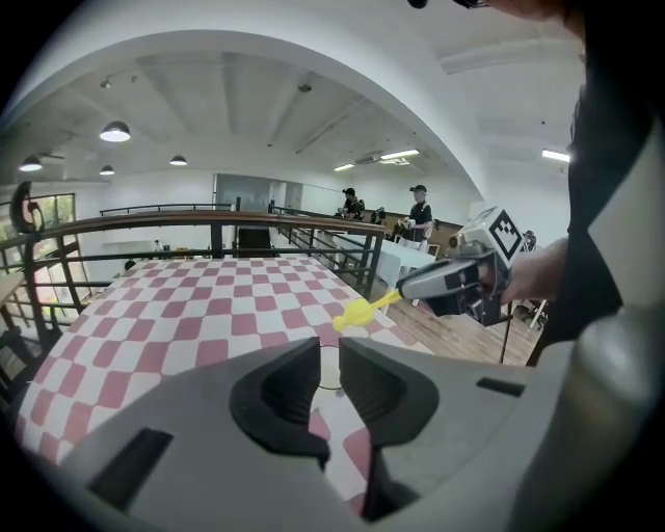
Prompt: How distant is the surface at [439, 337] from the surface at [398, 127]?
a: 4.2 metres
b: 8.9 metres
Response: a

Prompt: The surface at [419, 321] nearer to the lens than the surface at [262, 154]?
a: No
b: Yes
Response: b

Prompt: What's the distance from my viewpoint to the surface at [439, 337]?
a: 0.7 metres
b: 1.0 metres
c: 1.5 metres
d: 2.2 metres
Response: c

